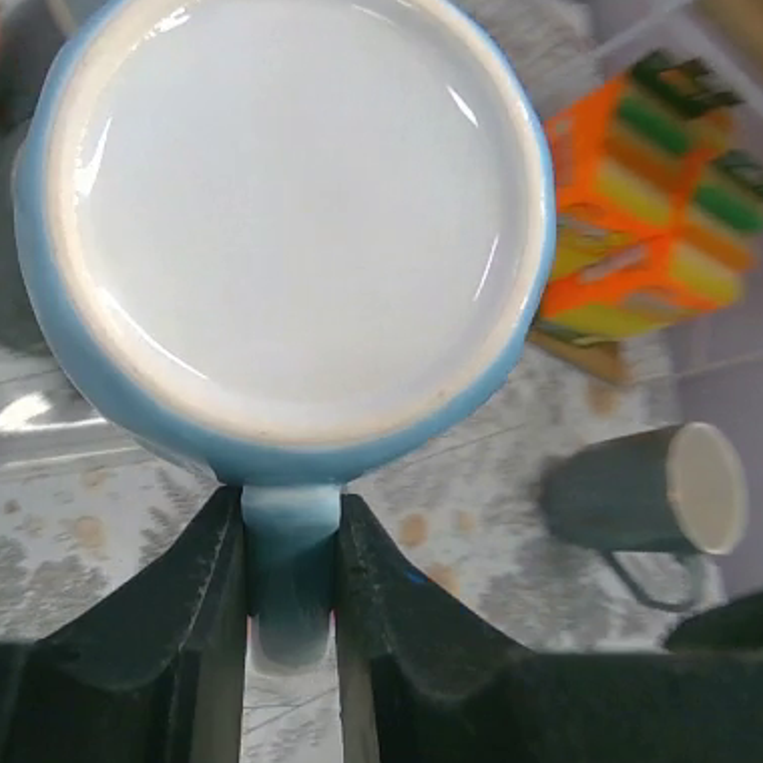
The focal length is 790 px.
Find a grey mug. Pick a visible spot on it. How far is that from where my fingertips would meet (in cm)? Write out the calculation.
Where the fingertips would meet: at (292, 508), depth ≈ 14.9 cm
Grey mug: at (667, 496), depth ≈ 47.6 cm
Forward = object depth − fingertip depth = 47.6 − 14.9 = 32.7 cm
Right of the fingertips ≈ 22.5 cm
Down from the fingertips ≈ 3.3 cm
Distance = √(forward² + right² + down²) = √(32.7² + 22.5² + 3.3²) = 39.8 cm
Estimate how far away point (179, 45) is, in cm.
10.7
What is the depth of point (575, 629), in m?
0.570
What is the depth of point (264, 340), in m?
0.108
